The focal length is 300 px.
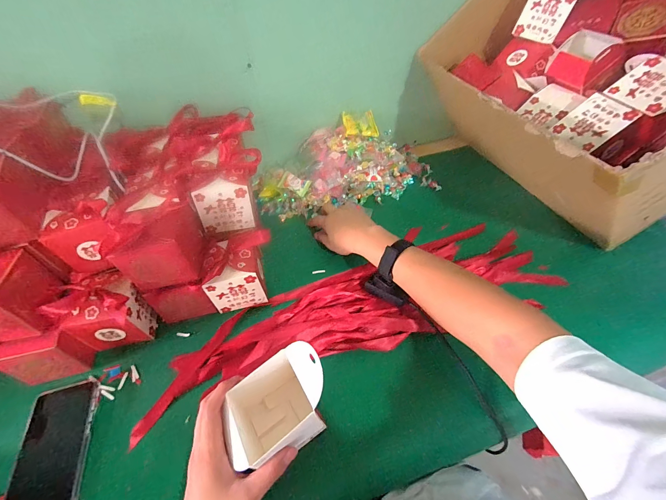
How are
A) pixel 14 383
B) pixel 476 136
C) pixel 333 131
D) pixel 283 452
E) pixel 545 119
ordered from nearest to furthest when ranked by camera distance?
pixel 283 452 < pixel 14 383 < pixel 545 119 < pixel 333 131 < pixel 476 136

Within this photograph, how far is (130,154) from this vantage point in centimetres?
51.0

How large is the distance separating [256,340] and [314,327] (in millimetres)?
91

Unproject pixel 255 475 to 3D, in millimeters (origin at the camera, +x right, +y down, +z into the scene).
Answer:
(-79, 229, 309)

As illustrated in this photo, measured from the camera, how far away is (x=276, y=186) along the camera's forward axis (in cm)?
69.4

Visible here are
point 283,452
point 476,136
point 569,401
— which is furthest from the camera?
point 476,136

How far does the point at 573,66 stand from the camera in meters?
0.560

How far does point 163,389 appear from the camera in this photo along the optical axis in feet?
1.456

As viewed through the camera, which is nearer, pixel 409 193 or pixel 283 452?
pixel 283 452

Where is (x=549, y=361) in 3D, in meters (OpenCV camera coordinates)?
(0.204, 0.104, 0.286)

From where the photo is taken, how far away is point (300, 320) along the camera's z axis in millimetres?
481

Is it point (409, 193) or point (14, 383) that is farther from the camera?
point (409, 193)

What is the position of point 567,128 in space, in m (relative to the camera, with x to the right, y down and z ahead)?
(0.407, -0.211, 0.526)

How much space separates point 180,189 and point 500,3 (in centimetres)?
76.2

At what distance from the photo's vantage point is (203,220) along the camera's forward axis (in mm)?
483

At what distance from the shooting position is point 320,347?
468mm

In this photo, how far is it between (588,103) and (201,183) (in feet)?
2.149

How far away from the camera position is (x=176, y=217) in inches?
16.22

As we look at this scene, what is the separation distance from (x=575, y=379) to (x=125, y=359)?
1.852ft

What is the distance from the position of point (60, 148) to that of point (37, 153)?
0.127ft

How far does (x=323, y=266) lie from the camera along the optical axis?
2.110 feet

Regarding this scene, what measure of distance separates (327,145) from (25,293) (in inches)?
22.04

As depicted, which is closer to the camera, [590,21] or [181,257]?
[181,257]
